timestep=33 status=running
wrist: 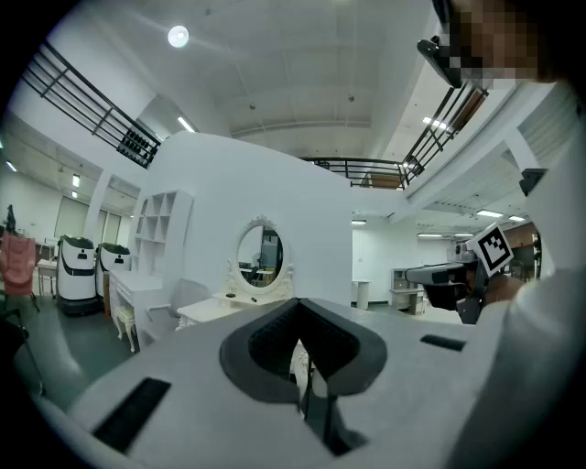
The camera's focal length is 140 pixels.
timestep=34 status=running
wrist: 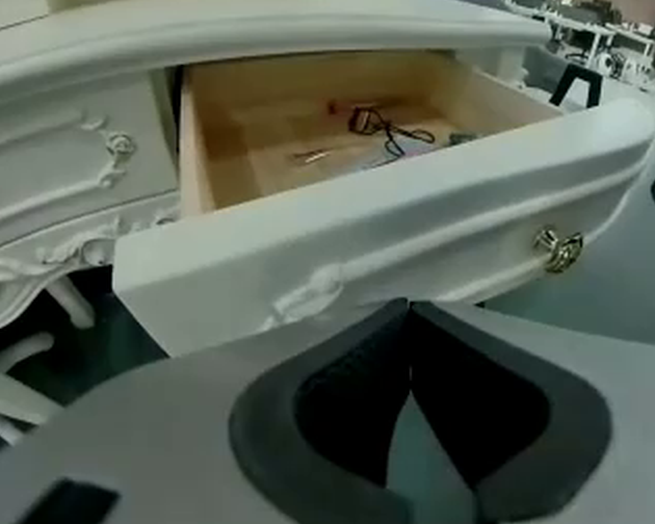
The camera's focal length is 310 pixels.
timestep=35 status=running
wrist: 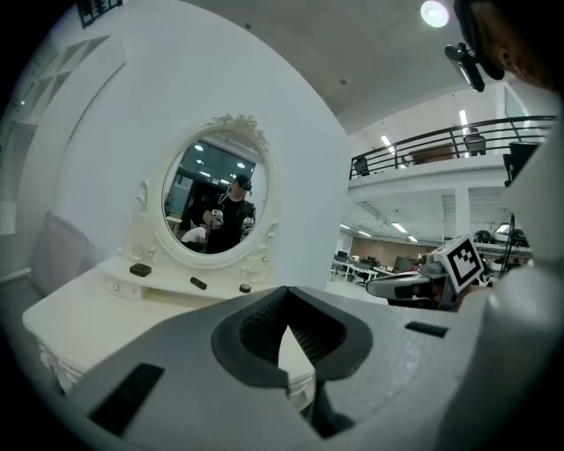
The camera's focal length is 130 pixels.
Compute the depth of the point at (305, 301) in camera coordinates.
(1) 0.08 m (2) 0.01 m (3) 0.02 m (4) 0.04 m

1

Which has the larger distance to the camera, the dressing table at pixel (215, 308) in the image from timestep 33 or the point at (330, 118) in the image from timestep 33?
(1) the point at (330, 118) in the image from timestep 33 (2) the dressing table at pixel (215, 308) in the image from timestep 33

1

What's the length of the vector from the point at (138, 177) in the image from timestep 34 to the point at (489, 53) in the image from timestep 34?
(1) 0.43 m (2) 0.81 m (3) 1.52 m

1

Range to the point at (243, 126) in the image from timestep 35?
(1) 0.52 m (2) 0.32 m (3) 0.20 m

1

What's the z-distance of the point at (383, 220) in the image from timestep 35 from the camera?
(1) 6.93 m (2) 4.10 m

2

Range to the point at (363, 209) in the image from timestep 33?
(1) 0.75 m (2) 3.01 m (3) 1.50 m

2

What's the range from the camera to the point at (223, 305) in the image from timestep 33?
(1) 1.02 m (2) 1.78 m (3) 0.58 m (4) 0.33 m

1

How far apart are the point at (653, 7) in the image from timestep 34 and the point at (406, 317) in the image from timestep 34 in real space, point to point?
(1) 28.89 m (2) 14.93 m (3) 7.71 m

3

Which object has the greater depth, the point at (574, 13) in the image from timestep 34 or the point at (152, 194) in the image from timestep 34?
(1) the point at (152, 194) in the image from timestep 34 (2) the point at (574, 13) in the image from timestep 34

2

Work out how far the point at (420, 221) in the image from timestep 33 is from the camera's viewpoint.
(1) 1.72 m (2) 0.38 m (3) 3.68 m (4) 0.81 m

3

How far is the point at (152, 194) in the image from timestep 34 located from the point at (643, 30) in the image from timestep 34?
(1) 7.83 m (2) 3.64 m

1

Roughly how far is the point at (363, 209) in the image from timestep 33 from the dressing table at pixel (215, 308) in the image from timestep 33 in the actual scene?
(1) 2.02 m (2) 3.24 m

2

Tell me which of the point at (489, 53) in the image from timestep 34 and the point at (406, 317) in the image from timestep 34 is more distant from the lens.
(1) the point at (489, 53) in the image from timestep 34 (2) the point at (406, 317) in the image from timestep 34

1

